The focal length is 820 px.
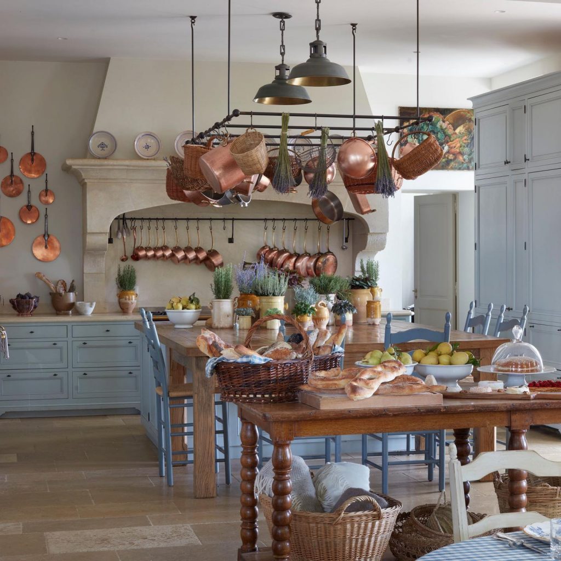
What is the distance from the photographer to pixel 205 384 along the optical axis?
4555mm

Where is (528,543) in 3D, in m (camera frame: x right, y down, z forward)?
(0.54, 0.57, 1.78)

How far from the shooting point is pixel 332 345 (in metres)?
3.12

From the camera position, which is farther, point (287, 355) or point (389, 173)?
point (389, 173)

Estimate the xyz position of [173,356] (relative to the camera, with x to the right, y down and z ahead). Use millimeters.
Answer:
(-676, 484, 5188)

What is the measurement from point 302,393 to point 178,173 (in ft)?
7.83

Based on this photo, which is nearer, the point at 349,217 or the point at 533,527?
the point at 533,527

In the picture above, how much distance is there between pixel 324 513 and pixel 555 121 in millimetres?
4293

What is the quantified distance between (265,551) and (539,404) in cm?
113

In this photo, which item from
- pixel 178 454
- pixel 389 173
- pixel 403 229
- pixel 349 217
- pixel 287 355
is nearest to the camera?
pixel 287 355

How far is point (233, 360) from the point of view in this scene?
9.37 feet

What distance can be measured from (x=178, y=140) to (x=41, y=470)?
3.38m

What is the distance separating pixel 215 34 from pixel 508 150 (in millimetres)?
2614

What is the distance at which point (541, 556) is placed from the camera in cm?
171

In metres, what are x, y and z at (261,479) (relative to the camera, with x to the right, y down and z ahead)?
(-0.08, 0.78, 3.19)

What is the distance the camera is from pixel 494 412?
2.78 m

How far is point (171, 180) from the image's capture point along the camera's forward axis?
517 cm

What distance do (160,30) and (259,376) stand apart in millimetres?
4450

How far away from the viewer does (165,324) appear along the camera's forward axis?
631 cm

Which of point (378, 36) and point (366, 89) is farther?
point (366, 89)

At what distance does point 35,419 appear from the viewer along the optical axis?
274 inches

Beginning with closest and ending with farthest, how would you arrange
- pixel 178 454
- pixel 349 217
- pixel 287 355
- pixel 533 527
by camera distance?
1. pixel 533 527
2. pixel 287 355
3. pixel 178 454
4. pixel 349 217

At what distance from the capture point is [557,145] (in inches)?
247
